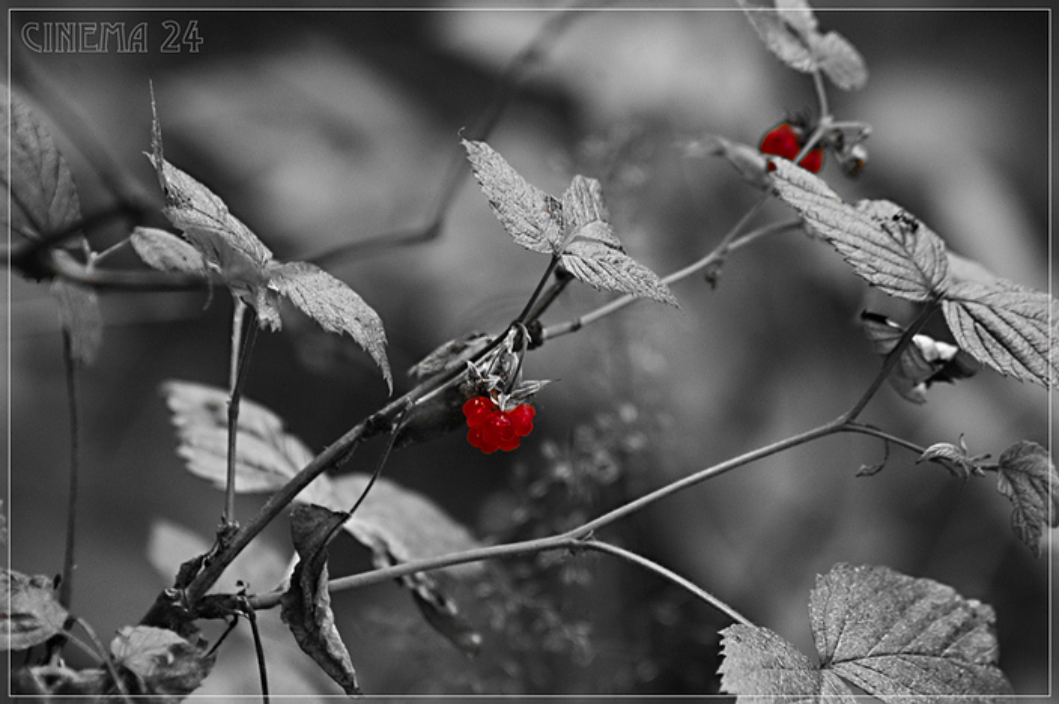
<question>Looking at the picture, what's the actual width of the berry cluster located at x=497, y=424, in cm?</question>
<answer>Approx. 1.3 centimetres</answer>
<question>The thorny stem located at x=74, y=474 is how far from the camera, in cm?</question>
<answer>Approx. 33.3 centimetres</answer>
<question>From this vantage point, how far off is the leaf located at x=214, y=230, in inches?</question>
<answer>Approx. 10.4 inches</answer>
